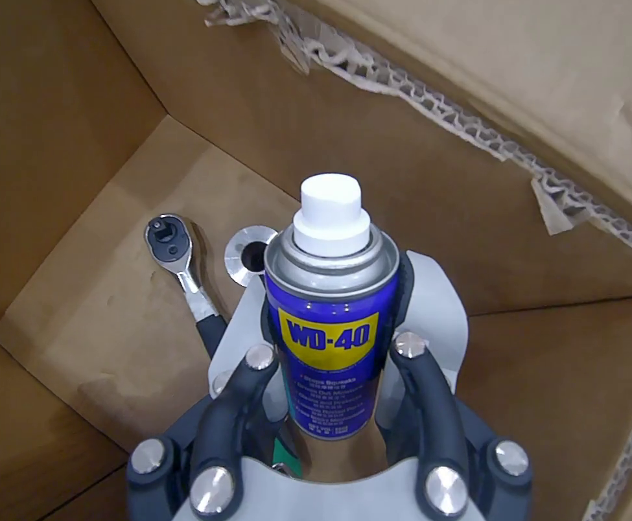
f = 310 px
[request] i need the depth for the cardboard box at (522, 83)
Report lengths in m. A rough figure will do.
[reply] Roughly 0.08 meters.
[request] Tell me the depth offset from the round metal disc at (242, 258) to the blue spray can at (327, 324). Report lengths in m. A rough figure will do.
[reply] Roughly -0.12 meters.
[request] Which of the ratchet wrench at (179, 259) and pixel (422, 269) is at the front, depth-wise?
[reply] Pixel (422, 269).
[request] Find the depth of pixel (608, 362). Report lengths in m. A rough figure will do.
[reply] Roughly 0.10 meters.
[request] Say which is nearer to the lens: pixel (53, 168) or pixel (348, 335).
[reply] Pixel (348, 335).
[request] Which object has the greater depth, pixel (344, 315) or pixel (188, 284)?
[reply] Pixel (188, 284).
